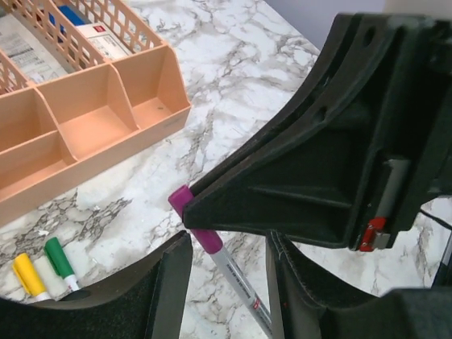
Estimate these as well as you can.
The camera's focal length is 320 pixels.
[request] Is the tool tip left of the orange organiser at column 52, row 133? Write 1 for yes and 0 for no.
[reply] 0
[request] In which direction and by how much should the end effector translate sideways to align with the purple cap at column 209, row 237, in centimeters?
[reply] left 1.1
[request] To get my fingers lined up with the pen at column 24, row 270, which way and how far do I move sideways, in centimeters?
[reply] left 18.8
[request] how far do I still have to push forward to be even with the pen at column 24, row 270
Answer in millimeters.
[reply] 50
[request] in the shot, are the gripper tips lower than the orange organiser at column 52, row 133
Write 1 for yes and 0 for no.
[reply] 1
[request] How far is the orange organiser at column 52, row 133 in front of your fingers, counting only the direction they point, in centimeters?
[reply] 15.9
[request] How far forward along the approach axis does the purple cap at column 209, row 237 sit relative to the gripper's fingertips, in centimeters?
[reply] 0.9
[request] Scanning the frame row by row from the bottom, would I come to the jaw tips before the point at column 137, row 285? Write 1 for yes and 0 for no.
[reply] 0
